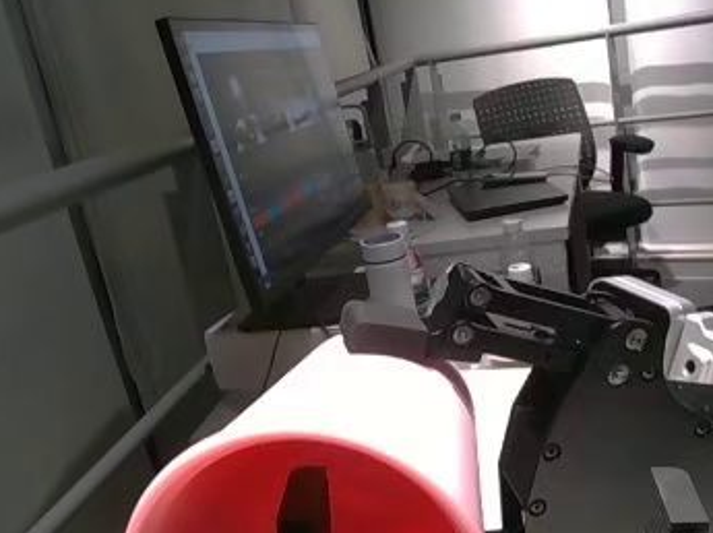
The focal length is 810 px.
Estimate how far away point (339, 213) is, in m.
1.444
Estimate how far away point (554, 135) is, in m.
3.347
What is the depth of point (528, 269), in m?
1.191
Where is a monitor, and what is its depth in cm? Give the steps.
Location: (257, 91)
Opposite edges: (234, 21), (313, 262)
Size in pixels = sqrt((313 - 234)**2 + (262 - 21)**2) = 254 px
True size ~ 36.7 cm
Depth = focal length * true size / size in pixels = 810 * 36.7 / 254 = 117.0 cm
